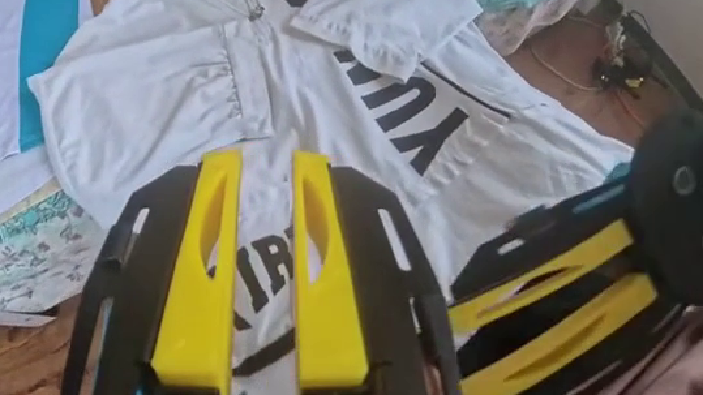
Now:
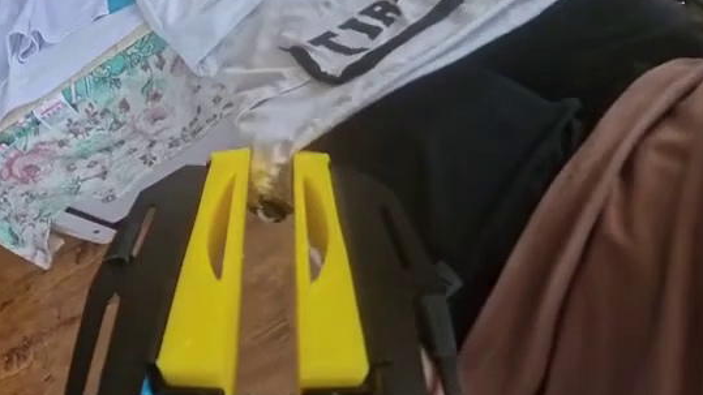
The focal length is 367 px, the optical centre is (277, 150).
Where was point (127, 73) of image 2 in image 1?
[42, 224]
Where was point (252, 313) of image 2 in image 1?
out of view
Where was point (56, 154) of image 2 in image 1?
out of view
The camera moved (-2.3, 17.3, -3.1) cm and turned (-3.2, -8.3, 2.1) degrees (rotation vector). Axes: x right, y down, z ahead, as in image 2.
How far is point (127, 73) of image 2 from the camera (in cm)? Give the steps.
Match in image 1: (42, 224)
Lens distortion: too large to triangulate
Estimated depth: about 45.0 cm
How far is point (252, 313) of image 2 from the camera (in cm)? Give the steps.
Match in image 1: out of view, so can't triangulate
Estimated depth: about 76.4 cm
